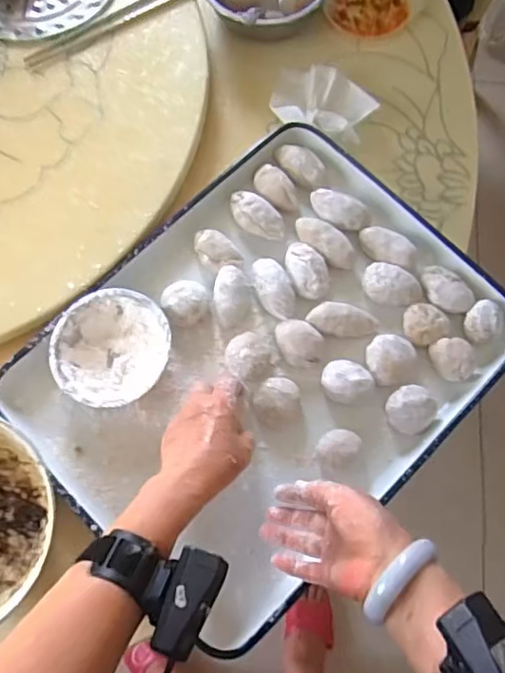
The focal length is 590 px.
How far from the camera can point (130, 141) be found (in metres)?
0.66

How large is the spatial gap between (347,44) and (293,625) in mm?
1064

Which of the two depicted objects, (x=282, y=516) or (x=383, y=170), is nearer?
(x=282, y=516)

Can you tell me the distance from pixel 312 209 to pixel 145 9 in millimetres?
323

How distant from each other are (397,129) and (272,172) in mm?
173

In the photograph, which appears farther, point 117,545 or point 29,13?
point 29,13

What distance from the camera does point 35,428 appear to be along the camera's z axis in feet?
2.00

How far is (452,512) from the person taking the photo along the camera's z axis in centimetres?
136.8

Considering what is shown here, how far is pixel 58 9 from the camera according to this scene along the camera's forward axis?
711mm

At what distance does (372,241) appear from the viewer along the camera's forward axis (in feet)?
2.09

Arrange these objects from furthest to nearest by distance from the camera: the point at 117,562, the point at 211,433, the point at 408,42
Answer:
the point at 408,42 → the point at 211,433 → the point at 117,562

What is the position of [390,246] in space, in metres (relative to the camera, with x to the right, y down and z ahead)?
(0.147, -0.096, 0.628)

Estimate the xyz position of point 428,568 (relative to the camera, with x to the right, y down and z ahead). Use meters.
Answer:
(0.122, 0.161, 0.407)

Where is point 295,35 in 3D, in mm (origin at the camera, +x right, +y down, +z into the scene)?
(54, -381, 743)

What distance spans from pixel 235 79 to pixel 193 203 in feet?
0.64

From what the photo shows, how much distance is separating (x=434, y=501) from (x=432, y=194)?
3.099ft

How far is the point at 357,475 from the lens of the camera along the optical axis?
59.0 cm

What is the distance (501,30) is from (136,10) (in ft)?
4.17

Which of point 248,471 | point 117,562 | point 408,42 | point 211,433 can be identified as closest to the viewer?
point 117,562

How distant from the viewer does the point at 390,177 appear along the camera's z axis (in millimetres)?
692

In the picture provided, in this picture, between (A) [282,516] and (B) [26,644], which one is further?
(A) [282,516]

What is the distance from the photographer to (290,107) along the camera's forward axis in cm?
66.7

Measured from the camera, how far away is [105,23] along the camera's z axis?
70.3 centimetres
